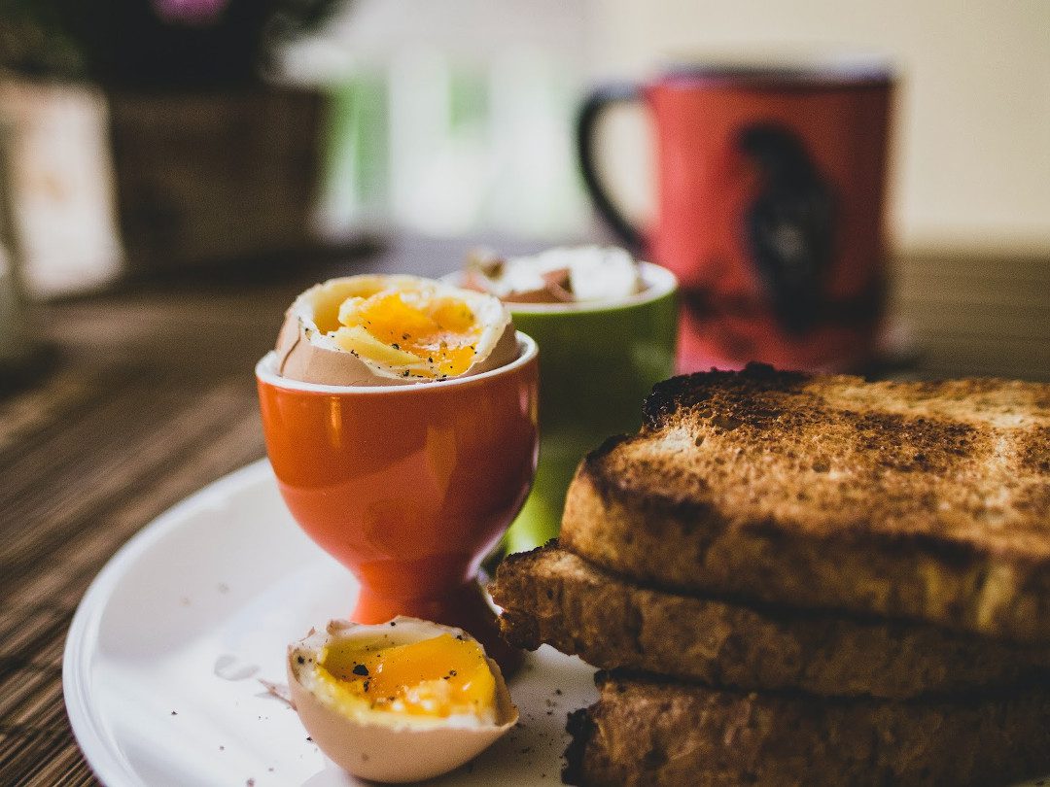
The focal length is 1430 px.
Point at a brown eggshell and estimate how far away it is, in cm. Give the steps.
Location: (351, 365)
Edges: (275, 349), (516, 355)
Size in the image = √((516 − 275)² + (355 − 349)²) = 241 px
Real size ≈ 4.4 cm
Depth = focal length × real size ÷ size in the image = 1430 × 4.4 ÷ 241 = 26.1 cm
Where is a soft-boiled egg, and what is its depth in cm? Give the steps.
Location: (392, 331)
Edges: (278, 338), (511, 329)
Size in the image = √((511 − 278)² + (338 − 329)²) = 233 px
Real size ≈ 4.5 cm
Depth = focal length × real size ÷ size in the image = 1430 × 4.5 ÷ 233 = 27.6 cm
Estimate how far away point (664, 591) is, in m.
0.24
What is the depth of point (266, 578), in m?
0.30
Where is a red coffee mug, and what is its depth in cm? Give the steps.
Location: (763, 209)
Edges: (719, 67), (814, 366)
Size in the image = √((814 − 719)² + (366 − 67)²) = 314 px
Real size ≈ 8.9 cm
Depth = focal length × real size ÷ size in the image = 1430 × 8.9 ÷ 314 = 40.5 cm
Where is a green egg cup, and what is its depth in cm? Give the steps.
Location: (589, 385)
Edges: (513, 551), (647, 263)
Size in the image = √((647 − 513)² + (551 − 263)²) = 318 px
Real size ≈ 6.8 cm
Depth = focal length × real size ÷ size in the image = 1430 × 6.8 ÷ 318 = 30.6 cm
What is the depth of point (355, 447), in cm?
25.9
